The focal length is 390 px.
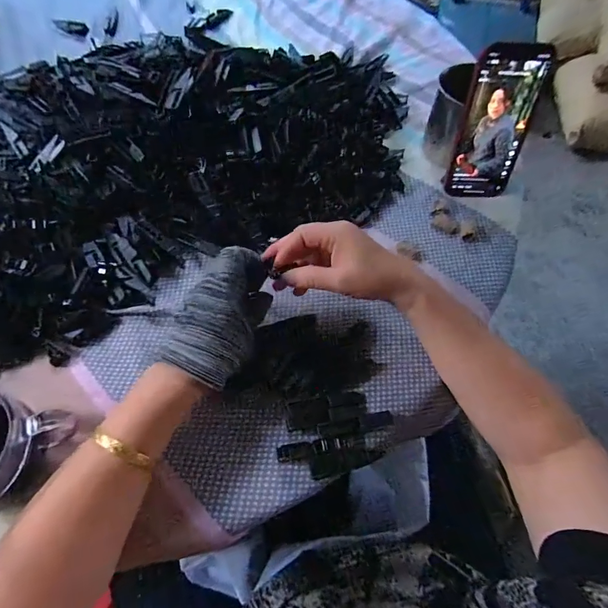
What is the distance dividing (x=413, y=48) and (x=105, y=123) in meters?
0.513

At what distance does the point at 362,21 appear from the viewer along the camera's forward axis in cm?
68.0

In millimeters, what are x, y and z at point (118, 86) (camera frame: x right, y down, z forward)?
(-217, -253, 453)

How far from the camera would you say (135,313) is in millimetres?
390

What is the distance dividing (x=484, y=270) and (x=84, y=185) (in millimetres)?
451

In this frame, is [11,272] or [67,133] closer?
[11,272]

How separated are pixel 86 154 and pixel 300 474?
41.4 centimetres

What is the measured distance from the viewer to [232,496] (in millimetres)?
316

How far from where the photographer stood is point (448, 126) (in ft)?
1.591

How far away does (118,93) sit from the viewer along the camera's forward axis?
1.467ft

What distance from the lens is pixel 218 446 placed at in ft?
1.097

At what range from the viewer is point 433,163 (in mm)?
517

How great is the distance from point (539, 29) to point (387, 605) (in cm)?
281.9

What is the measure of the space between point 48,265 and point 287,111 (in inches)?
12.09

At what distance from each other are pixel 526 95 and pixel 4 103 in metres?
0.647

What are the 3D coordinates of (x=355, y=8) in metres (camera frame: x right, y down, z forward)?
(0.093, -0.539, 0.709)

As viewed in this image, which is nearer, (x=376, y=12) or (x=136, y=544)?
(x=136, y=544)

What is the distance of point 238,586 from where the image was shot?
0.450 meters

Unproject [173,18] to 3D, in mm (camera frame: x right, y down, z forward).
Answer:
(-231, -503, 686)

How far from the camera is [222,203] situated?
0.435 m

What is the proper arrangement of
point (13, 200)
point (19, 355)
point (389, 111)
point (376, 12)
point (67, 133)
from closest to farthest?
point (19, 355) < point (13, 200) < point (67, 133) < point (389, 111) < point (376, 12)

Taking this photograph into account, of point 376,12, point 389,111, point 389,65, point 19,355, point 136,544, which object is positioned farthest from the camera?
point 376,12

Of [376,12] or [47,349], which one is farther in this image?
[376,12]
